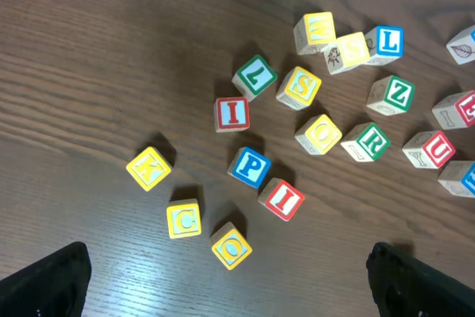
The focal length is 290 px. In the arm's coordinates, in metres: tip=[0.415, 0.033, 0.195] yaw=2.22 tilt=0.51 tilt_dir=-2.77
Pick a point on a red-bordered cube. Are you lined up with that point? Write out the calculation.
Red-bordered cube: pixel (280, 197)
Where the gripper would land: (196, 199)
Gap right in the picture ≈ 0.080 m
Gap up in the picture ≈ 0.002 m
Picture right, in the arm's axes = (cos(yaw), sin(yaw)) = (cos(2.22), sin(2.22)) = (-0.605, 0.797)
Picture up, in the arm's axes = (-sin(yaw), cos(yaw)) = (-0.797, -0.605)
Move = gap right · picture right + gap up · picture up = 0.080 · (-0.605, 0.797) + 0.002 · (-0.797, -0.605) = (-0.050, 0.063) m
Target = tip + move = (0.415, 0.033) + (-0.050, 0.063) = (0.365, 0.096) m
Distance to move = √((-0.050)² + 0.063²) = 0.080 m
Lined up (within 0.02 m)? 0.080 ≥ 0.02, so no
